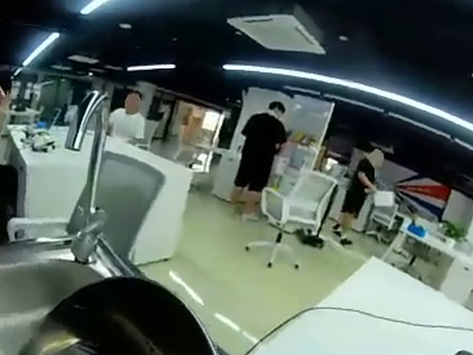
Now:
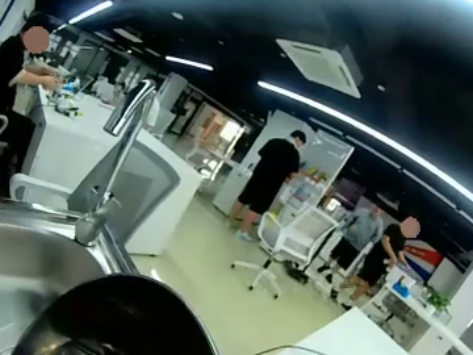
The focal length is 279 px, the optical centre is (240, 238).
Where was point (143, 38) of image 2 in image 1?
[100, 57]
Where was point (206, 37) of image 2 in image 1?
[160, 38]
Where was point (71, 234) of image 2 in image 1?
[71, 256]
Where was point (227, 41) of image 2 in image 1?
[180, 35]
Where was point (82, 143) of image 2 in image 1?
[65, 173]
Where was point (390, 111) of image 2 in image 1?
[359, 58]
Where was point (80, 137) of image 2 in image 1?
[62, 167]
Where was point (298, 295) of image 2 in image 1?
[318, 259]
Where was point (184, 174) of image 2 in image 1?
[170, 171]
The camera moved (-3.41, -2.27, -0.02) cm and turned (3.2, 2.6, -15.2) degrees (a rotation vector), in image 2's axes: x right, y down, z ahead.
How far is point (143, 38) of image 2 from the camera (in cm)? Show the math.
In image 1: (100, 57)
Lens distortion: too large to triangulate
Depth ≈ 448.3 cm
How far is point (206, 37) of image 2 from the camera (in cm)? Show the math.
In image 1: (160, 38)
Lens distortion: too large to triangulate
Depth ≈ 374.8 cm
